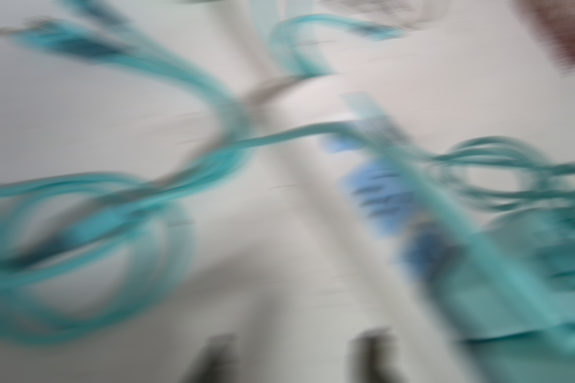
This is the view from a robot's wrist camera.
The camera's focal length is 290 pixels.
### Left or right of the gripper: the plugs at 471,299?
right

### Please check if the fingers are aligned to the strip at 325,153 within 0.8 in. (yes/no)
no

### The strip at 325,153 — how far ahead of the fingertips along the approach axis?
2.8 in

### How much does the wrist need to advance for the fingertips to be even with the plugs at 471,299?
0.8 in

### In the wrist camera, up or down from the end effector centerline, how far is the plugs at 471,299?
0.1 in up

